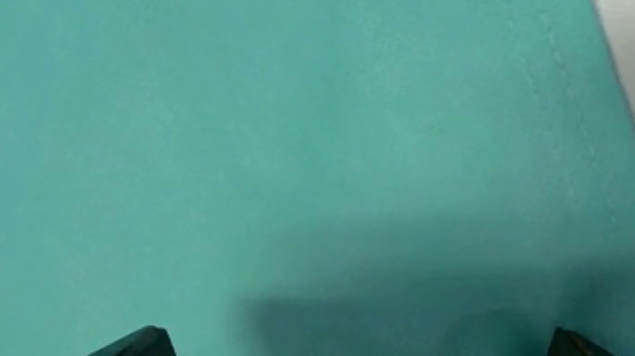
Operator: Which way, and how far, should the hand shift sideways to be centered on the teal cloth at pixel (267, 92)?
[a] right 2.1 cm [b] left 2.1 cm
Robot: b
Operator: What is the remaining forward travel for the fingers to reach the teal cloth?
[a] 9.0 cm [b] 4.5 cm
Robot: b
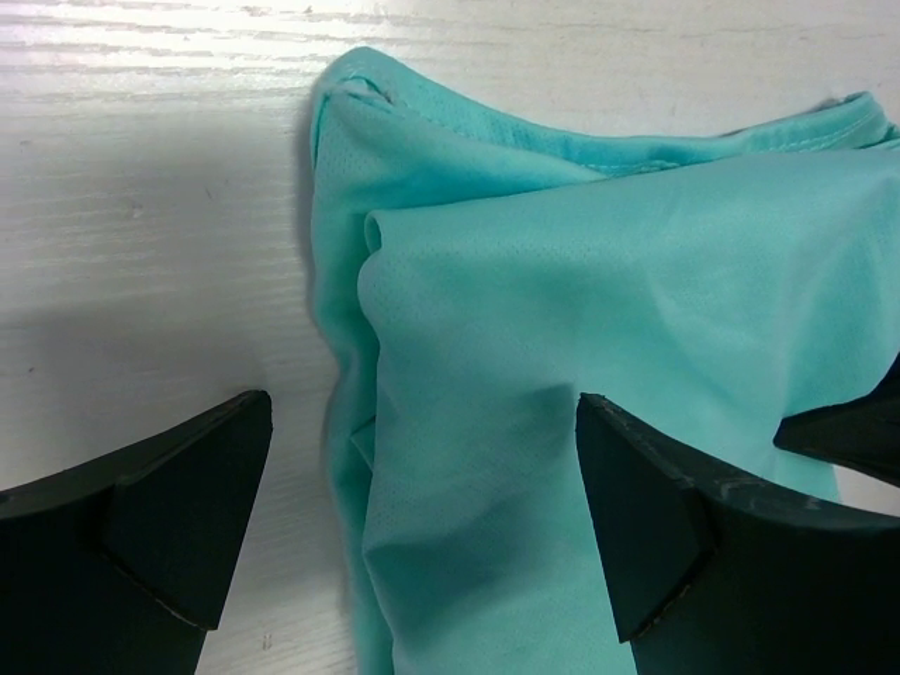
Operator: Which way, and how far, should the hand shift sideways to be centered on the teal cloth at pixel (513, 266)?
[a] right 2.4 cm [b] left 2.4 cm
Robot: a
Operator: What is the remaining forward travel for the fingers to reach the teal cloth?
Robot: 2.2 cm
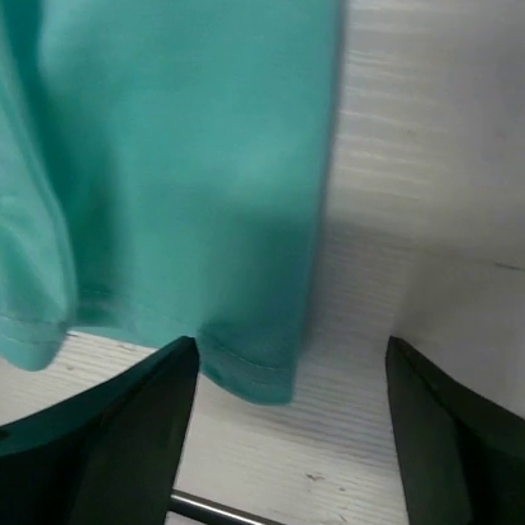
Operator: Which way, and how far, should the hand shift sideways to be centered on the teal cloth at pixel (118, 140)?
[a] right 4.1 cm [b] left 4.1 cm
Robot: b
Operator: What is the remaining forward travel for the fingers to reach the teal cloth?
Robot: 2.4 cm
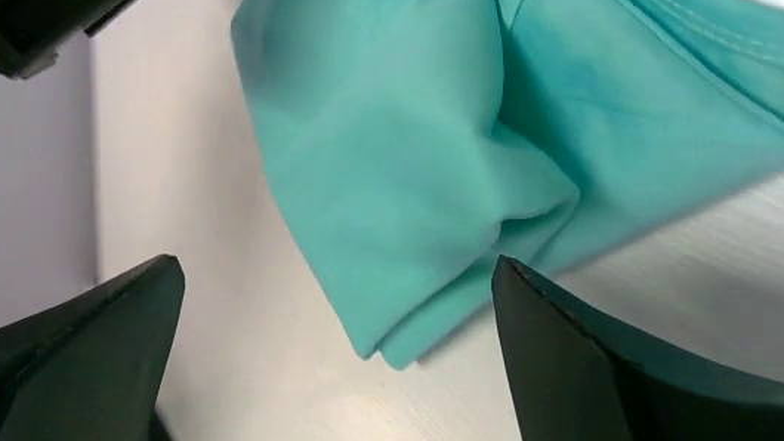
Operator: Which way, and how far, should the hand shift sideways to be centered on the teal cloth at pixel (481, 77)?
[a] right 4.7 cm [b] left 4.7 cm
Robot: a
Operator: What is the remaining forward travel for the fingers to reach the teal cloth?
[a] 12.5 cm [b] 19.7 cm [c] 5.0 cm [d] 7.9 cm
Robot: d
